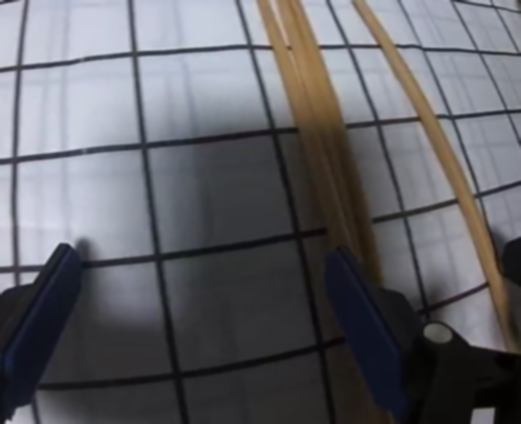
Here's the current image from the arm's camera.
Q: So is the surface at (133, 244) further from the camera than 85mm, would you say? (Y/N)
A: Y
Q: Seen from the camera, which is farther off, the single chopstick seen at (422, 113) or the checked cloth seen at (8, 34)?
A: The single chopstick
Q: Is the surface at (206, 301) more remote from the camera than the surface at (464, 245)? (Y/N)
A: N
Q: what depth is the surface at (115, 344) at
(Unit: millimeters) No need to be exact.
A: 115mm
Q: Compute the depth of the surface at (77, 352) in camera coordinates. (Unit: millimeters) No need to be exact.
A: 112mm
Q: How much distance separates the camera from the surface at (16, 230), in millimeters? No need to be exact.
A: 115mm
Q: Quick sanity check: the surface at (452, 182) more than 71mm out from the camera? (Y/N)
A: Y
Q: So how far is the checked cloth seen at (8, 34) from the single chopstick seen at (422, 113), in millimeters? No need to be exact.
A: 184mm
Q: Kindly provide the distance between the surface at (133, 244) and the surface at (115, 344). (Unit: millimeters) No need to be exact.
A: 33mm
